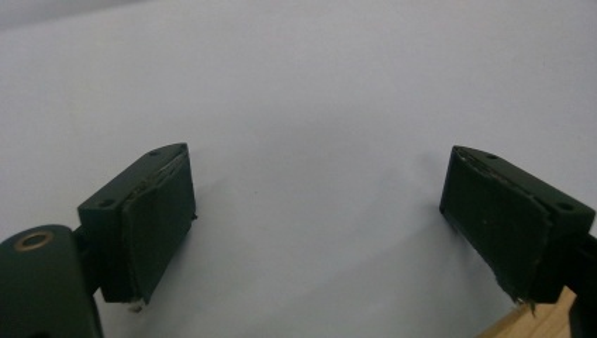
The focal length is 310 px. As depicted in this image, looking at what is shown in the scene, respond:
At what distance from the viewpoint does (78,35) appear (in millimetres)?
156

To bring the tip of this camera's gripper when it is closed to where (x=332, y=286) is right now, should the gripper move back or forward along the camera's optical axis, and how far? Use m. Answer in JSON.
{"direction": "back", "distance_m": 0.021}

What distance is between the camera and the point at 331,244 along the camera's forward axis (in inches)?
3.92

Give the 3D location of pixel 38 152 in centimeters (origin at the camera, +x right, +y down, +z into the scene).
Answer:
(-10.0, -0.6, 11.6)

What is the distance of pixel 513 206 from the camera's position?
2.71 inches

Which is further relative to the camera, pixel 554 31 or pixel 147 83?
pixel 554 31

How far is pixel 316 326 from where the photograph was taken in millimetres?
87

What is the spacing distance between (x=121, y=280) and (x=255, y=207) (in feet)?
0.16

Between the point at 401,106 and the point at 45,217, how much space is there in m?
0.14

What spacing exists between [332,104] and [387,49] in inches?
1.96

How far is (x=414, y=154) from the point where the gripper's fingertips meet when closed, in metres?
0.04

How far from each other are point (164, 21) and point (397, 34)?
12.6 cm

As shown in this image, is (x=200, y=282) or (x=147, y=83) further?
(x=147, y=83)

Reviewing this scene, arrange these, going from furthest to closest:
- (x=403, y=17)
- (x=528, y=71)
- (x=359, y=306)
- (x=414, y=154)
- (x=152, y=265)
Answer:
1. (x=403, y=17)
2. (x=528, y=71)
3. (x=414, y=154)
4. (x=359, y=306)
5. (x=152, y=265)

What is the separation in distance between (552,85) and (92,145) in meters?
0.21

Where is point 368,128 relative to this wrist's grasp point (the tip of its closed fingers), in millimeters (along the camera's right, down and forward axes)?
(19, -24, 13)

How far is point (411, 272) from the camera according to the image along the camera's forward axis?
0.10m

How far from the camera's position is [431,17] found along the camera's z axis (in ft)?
0.57

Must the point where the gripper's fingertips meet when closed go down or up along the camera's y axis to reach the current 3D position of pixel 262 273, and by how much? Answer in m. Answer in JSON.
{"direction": "down", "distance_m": 0.025}

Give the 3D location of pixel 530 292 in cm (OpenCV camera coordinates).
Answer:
(5.0, 2.7, 6.5)

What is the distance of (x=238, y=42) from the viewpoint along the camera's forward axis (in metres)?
0.16

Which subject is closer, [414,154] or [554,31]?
[414,154]

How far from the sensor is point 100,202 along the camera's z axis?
62 millimetres

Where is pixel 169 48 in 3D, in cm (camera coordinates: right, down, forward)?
(-6.5, -6.0, 15.2)

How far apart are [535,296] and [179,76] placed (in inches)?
5.84

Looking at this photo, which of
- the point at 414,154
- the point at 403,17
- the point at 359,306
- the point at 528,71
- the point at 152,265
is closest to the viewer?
the point at 152,265

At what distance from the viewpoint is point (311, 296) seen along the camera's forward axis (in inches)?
3.58
